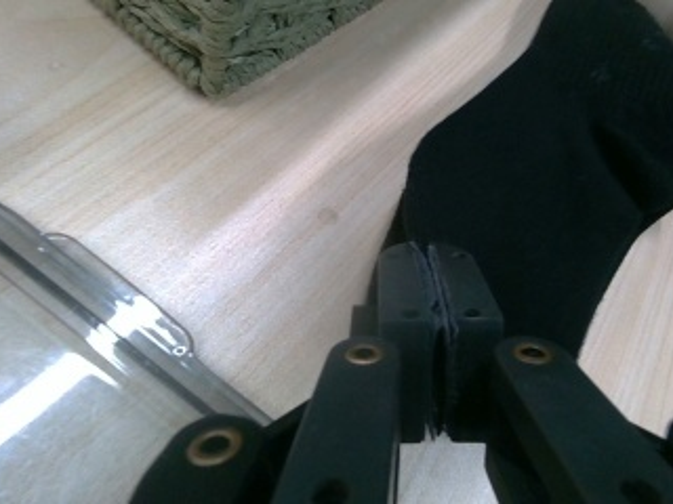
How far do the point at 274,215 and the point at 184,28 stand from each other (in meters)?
0.055

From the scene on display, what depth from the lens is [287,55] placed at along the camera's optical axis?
15.5 centimetres

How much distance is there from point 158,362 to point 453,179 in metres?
0.110

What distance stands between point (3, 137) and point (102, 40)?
0.041 m

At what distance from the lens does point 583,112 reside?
0.201m

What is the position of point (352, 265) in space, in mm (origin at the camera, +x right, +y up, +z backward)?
(5, -4, -138)

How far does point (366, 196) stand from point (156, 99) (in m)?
0.069

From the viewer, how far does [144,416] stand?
4.14 inches

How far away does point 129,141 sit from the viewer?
0.131m

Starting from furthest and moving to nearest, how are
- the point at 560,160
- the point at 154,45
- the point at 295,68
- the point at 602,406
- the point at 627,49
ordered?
the point at 627,49, the point at 560,160, the point at 295,68, the point at 154,45, the point at 602,406

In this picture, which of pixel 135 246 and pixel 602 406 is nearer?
pixel 602 406

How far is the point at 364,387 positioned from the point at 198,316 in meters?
0.067

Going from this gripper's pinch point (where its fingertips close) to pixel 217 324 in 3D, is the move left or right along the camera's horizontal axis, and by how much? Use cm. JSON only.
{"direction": "left", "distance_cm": 5.0}

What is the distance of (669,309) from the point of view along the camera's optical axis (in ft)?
0.586

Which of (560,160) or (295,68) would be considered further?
(560,160)

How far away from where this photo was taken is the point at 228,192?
134 millimetres

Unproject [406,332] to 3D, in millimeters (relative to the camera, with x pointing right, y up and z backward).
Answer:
(12, -14, -76)

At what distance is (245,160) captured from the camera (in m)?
0.140

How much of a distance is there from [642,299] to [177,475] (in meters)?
0.189

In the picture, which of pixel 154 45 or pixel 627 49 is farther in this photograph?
pixel 627 49

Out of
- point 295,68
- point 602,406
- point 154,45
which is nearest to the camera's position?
point 602,406

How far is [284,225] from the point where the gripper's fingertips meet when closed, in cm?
4.5

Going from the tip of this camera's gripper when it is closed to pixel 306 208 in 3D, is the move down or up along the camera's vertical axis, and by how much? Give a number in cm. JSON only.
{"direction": "up", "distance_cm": 2.1}

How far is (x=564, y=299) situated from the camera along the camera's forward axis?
0.506 ft

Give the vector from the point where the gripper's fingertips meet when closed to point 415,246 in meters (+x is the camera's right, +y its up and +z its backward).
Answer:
(0.000, 0.009, -0.001)

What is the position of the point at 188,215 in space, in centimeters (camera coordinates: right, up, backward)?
(-4.0, 1.0, -12.8)

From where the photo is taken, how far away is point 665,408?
15.8 cm
